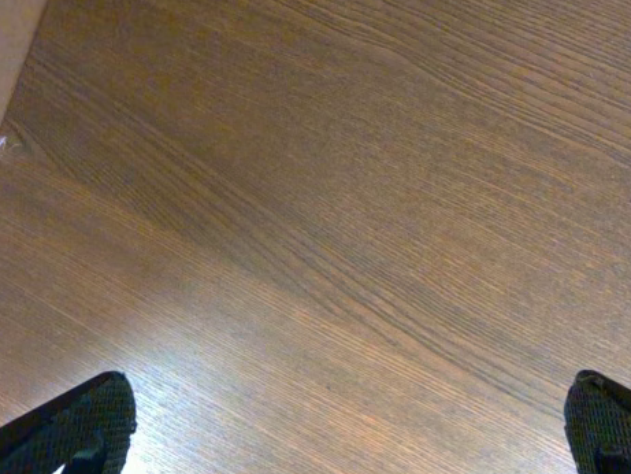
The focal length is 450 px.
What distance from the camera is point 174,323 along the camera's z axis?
1.112ft

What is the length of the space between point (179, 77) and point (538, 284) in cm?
28.7

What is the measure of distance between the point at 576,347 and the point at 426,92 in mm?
192

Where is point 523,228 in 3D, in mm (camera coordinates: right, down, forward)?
(135, -6, 276)

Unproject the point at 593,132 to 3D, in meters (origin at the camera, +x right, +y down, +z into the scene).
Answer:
(0.175, -0.066, 0.264)

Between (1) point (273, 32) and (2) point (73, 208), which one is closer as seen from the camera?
(1) point (273, 32)

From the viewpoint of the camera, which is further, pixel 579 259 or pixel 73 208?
pixel 73 208

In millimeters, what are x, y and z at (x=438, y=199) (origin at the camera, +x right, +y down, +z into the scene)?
(82, -25, 289)

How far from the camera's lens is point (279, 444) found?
0.323 metres

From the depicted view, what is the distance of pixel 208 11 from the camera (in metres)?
0.323

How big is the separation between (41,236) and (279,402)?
0.739ft

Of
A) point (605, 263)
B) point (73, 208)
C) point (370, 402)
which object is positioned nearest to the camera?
point (605, 263)

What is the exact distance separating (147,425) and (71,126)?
0.234 meters

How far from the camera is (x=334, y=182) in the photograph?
1.001 feet

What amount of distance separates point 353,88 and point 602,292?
0.210 meters

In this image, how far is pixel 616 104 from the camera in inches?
10.23

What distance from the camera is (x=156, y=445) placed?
34.7 cm

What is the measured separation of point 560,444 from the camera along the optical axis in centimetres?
27.6

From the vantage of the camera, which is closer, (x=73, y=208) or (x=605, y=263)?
(x=605, y=263)

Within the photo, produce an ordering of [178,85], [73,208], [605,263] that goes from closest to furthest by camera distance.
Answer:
[605,263] < [178,85] < [73,208]

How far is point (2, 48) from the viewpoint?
36.5 cm

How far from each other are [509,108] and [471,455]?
0.759 feet

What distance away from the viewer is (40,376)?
1.212 feet
